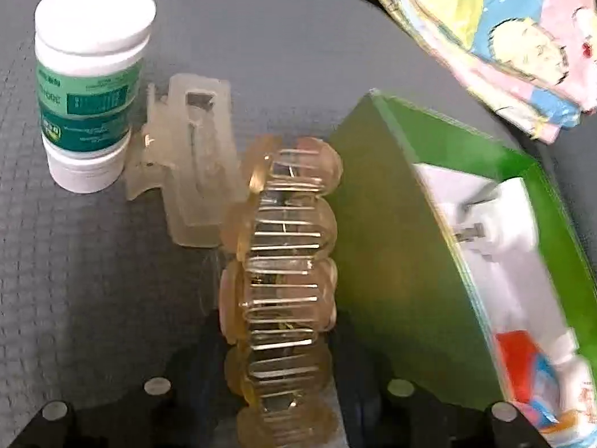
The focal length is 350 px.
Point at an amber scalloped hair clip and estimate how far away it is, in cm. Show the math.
Pixel: (283, 294)
Opposite edges: (219, 293), (335, 296)
Span in the image = sqrt((335 - 219)^2 + (296 - 293)^2) = 116 px
Actual span ≈ 3.5 cm
Distance = focal length * actual span / span in the image = 350 * 3.5 / 116 = 10.6 cm
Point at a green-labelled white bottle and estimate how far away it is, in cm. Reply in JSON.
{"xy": [91, 82], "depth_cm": 8.6}
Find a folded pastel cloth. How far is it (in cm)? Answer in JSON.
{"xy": [477, 14], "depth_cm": 50.5}
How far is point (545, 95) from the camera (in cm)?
46.6
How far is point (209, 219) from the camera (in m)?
0.130
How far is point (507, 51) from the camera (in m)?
0.489
